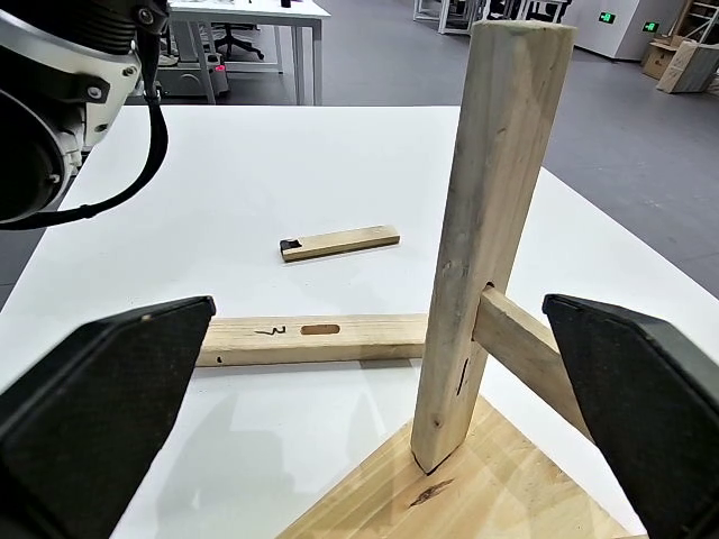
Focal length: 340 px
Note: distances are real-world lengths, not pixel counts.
> What's the straight distance from the spot at x=296, y=302 over to the spot at x=53, y=198?
189 mm.
> What's the straight distance from the spot at x=157, y=245 over to the spot at x=127, y=416?
375 mm.
> What's the straight distance from the spot at x=481, y=509 over to the spot at x=238, y=246?
338 mm.
> How much farther off is the spot at x=53, y=198 than the spot at x=127, y=416?
129 mm.
> Can you tell how far the spot at x=296, y=302 is from the camera?
334 mm.
> What depth does the camera see the spot at x=75, y=279 at?
336 mm.
> From the camera, how far is the spot at x=157, y=245?
380 mm.
> Checking: how far is the spot at x=238, y=246 from my camera right now?
391 mm.
